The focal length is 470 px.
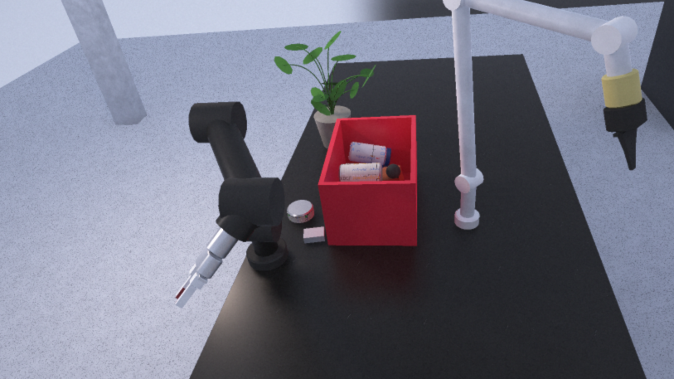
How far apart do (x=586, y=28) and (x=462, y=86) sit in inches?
12.99

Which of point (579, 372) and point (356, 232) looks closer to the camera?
point (579, 372)

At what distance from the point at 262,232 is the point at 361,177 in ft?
1.049

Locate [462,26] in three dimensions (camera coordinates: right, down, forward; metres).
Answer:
(0.288, -0.376, 1.082)

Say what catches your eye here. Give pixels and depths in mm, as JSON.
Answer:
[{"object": "can", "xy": [361, 172], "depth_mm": 1345}, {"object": "box", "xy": [314, 235], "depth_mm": 1406}]

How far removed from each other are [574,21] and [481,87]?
127.4cm

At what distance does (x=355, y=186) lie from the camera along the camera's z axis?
1252mm

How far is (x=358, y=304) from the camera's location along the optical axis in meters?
1.199

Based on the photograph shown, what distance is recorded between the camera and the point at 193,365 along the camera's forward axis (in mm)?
1987

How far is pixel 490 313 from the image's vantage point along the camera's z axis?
1132mm

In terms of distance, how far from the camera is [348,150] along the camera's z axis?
5.319 feet

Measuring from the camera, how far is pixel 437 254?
4.305 feet

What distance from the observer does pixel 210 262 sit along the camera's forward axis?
2.809ft

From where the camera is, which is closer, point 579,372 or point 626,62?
point 626,62

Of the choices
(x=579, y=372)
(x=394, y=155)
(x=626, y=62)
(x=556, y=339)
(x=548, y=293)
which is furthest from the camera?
(x=394, y=155)

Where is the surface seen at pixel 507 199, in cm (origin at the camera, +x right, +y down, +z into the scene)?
(53.3, 3.1, 146.9)

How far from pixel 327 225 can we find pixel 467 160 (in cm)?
42.7

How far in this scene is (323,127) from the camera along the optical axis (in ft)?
5.807
